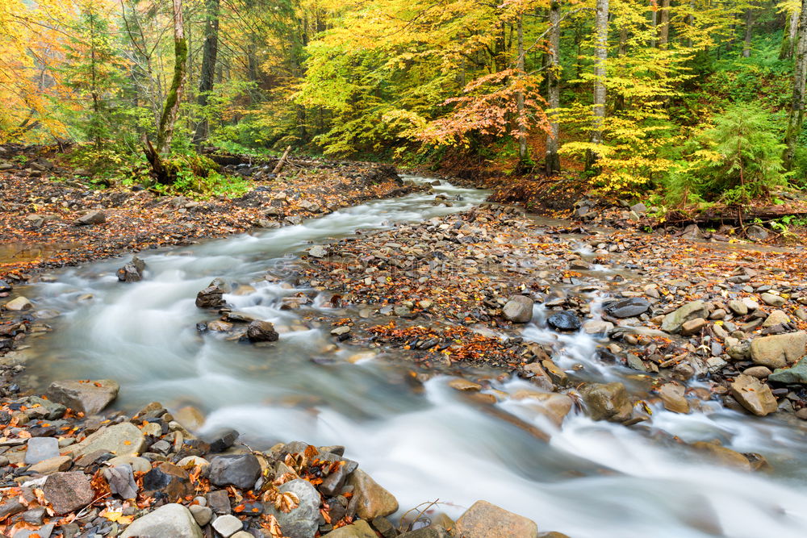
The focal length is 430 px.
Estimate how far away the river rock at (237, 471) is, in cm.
250.6
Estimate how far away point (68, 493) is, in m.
2.107
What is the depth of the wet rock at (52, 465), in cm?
234.1
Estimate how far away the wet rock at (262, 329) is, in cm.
507.4
